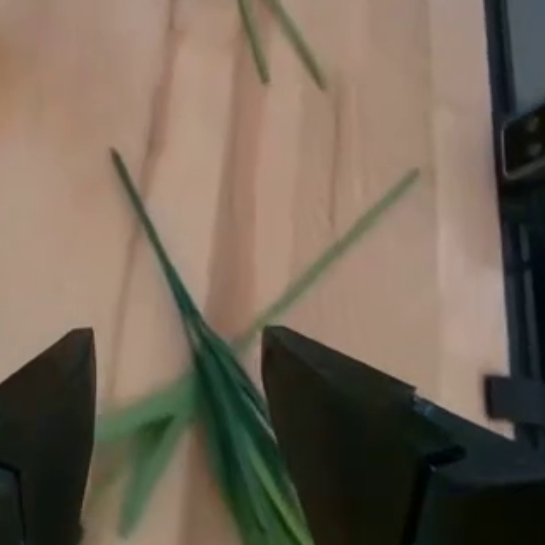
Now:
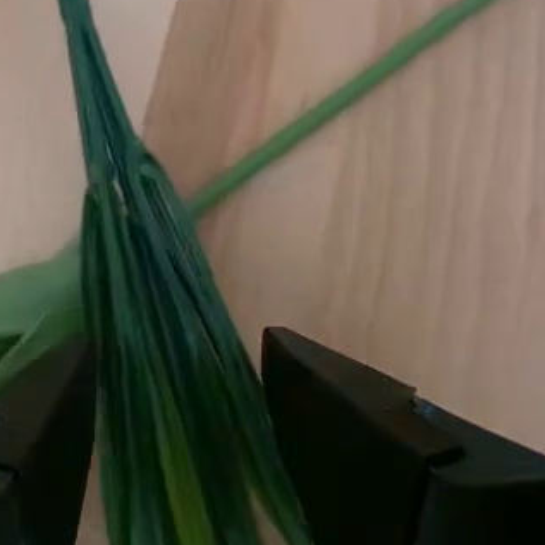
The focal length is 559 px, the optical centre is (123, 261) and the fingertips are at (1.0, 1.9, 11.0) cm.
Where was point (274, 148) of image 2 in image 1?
[264, 319]
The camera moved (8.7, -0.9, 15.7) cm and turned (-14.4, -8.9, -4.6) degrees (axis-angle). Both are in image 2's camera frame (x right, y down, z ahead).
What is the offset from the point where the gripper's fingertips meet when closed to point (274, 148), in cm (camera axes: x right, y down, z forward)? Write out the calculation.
Same point in image 1: (264, 319)
Lens distortion: small
Corrected for the turn = (264, 319) rotated by (14.4, 8.9, 4.6) degrees = (362, 192)
Shift in x = 362 - 274 = 88 px
Pixels from centre = 362 - 123 = 239 px
Depth = (focal length * move right - pixels from centre * move ahead) / shift = (559 * 8.7 - 239 * 15.7) / 88 = (4863.3 - 3752.3) / 88 = 1111 / 88 = 12.6 cm
Right of the camera = (x - centre x) * depth / focal length = (274 - 123) * 12.6 / 559 = 3.4 cm
Down from the camera = (y - centre y) * depth / focal length = (148 - 261) * 12.6 / 559 = -2.5 cm
From the fingertips = (right, down, depth) - fingertips = (3.4, -2.5, 12.6) - (1.0, 1.9, 11.0) = (2.4, -4.4, 1.6) cm
If I closed now, would that point be between the fingertips? no
